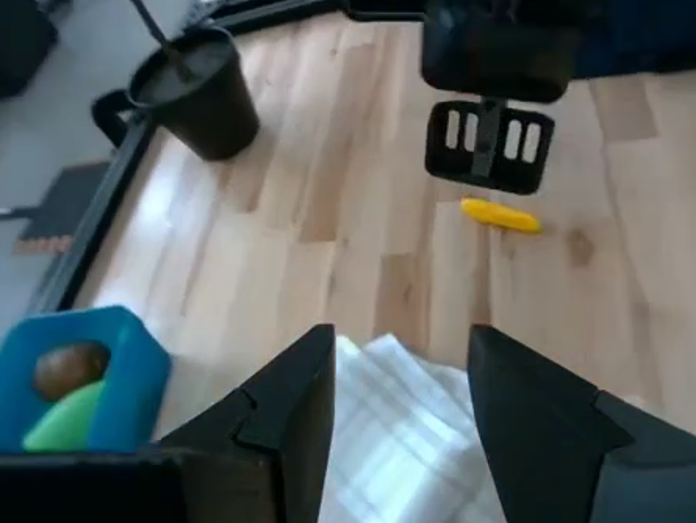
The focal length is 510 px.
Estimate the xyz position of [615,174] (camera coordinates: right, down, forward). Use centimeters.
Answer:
(20.9, -6.8, 38.8)

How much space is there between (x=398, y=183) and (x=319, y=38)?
0.969ft

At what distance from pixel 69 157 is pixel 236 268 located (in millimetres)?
2440

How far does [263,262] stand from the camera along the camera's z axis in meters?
0.46

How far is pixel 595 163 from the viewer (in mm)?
400

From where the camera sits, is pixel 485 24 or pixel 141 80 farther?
pixel 141 80

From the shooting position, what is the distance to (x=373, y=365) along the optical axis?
33.0cm

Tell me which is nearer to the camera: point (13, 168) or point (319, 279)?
point (319, 279)

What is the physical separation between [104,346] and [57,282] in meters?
0.14

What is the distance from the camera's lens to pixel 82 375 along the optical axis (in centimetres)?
40.7

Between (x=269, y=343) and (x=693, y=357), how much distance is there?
0.29 metres

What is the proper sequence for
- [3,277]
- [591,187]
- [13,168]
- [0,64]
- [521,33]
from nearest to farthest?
[521,33] < [591,187] < [3,277] < [13,168] < [0,64]

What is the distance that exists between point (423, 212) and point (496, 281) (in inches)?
3.69

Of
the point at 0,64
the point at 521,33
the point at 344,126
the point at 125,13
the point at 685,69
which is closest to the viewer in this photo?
the point at 521,33

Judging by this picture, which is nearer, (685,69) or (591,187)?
(591,187)

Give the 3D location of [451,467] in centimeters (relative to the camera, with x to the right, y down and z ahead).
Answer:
(5.5, 11.0, 26.9)

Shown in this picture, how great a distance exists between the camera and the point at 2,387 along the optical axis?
1.339 feet

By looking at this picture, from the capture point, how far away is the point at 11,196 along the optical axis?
2464mm

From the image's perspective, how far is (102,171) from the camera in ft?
7.57

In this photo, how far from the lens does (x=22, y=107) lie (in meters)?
3.04

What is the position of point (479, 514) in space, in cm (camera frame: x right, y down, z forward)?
(6.8, 13.0, 25.7)

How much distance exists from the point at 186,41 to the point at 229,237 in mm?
232

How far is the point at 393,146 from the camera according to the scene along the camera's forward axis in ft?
1.61
